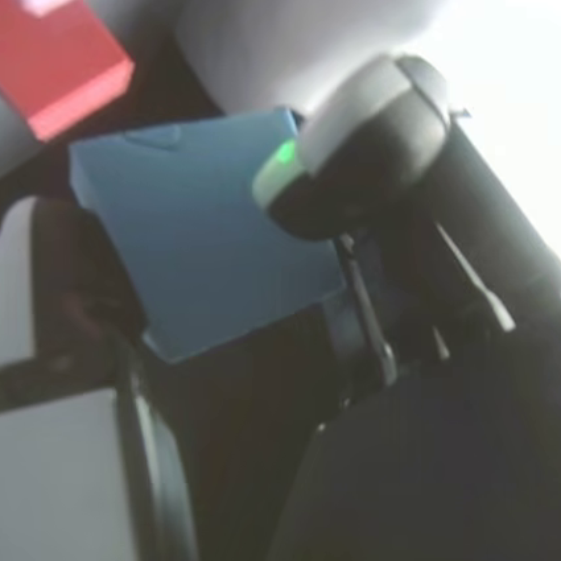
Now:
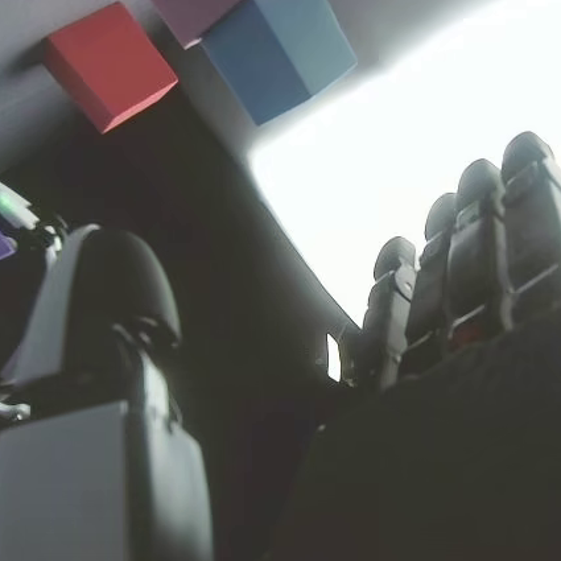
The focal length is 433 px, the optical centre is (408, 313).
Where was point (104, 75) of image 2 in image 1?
[8, 58]
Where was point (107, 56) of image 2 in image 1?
[11, 28]
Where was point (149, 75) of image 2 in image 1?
[79, 55]
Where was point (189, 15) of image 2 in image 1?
out of view
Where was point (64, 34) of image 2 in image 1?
out of view
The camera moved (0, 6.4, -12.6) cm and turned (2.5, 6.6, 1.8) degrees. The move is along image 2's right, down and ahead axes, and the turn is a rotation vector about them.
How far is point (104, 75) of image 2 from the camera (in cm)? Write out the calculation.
In image 1: (8, 58)
Lens distortion: too large to triangulate
Estimated depth ≈ 31.2 cm
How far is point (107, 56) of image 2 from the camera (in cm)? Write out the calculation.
In image 1: (11, 28)
Lens distortion: too large to triangulate
Estimated depth ≈ 31.1 cm
